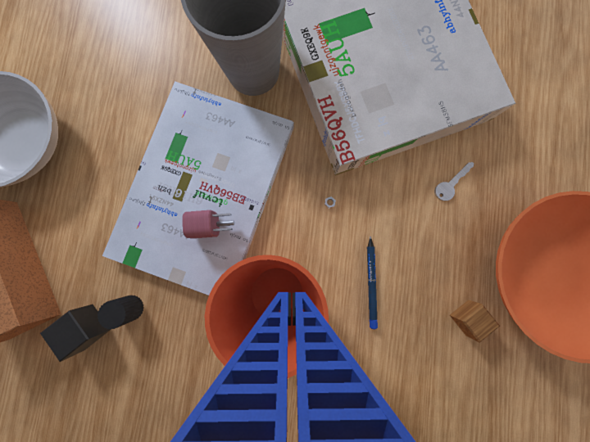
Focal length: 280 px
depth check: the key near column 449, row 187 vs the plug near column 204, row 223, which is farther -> The key.
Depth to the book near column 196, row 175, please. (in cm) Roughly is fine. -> Around 27cm.
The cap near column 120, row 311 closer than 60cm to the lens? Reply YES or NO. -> YES.
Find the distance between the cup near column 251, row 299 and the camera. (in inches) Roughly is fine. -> Around 11in.
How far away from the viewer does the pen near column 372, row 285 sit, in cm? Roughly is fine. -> Around 27cm.
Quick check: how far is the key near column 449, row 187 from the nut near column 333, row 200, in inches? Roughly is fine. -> Around 5in.
